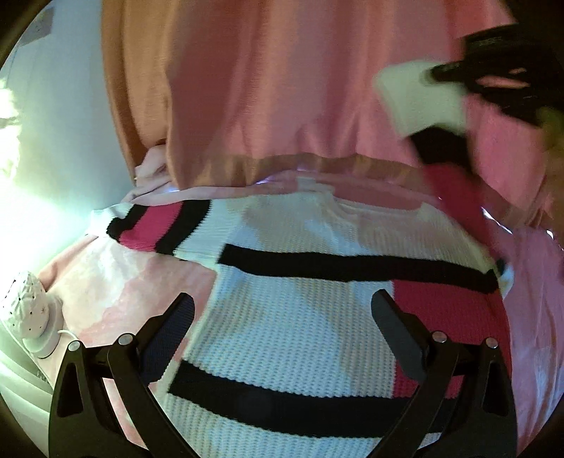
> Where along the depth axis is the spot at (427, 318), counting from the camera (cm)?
Close to 21.1 centimetres.
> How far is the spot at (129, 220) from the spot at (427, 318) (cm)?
~53.8 centimetres
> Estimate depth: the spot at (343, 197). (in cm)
40.6 centimetres or so.
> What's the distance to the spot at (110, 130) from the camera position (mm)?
Around 391 millimetres.
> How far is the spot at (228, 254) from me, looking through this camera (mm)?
Maybe 310 millimetres.
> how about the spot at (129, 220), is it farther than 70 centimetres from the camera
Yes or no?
No.
